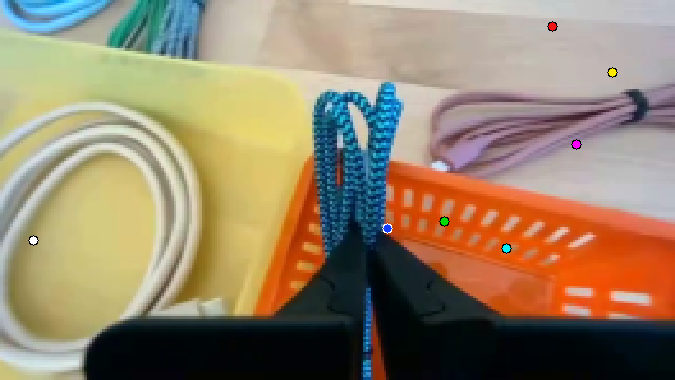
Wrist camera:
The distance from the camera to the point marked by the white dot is 0.20m.
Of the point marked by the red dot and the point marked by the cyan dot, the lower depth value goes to the point marked by the cyan dot.
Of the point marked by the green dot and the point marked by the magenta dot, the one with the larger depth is the point marked by the magenta dot.
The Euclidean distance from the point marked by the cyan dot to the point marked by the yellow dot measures 0.11m.
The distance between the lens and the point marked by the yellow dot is 0.16m.
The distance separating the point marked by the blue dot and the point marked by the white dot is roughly 0.21m.
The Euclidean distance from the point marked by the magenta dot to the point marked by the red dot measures 0.07m.
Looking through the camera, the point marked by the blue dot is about 0.15m away.
